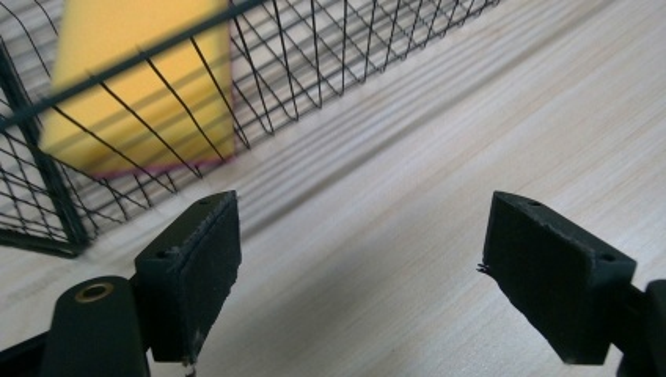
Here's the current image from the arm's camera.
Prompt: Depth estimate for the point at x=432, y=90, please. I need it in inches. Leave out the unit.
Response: 6.9

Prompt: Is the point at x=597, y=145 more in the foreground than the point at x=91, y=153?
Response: nope

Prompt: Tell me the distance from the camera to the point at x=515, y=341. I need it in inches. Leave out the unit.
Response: 5.5

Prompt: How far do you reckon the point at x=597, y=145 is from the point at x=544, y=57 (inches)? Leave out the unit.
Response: 2.1

